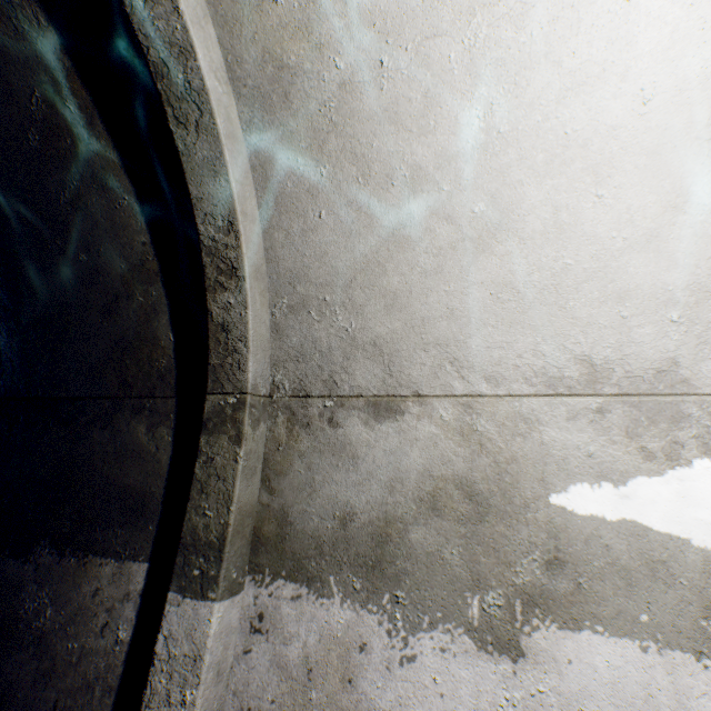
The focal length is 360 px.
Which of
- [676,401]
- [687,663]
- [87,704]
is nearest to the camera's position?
[687,663]

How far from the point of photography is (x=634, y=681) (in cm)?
131

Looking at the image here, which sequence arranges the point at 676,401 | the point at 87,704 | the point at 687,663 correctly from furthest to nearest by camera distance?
the point at 87,704, the point at 676,401, the point at 687,663

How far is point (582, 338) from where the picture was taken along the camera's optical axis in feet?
5.60

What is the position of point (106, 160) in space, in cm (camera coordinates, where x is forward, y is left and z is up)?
(210, 147, 115)

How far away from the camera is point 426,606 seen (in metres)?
1.56

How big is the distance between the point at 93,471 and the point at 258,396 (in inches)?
48.8

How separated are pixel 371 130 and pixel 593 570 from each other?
7.25ft

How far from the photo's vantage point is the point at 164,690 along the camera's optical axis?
1.47 meters

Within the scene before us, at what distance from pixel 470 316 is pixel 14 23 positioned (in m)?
2.72

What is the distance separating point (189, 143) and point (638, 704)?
2991mm

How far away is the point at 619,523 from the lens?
4.93ft

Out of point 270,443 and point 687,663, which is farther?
point 270,443

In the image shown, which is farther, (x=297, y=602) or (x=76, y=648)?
(x=76, y=648)

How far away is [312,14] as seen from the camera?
62.1 inches

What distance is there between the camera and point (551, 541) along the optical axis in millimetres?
1534

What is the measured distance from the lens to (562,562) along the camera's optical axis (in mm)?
1498

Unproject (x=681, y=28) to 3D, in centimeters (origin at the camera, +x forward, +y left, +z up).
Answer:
(139, -127, 128)

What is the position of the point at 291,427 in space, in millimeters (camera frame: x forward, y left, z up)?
(1993, 358, -402)

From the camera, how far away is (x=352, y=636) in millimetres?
1575

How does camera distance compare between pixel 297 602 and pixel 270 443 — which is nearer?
pixel 297 602

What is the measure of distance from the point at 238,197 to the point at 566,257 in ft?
5.42

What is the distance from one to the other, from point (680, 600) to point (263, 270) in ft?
7.84
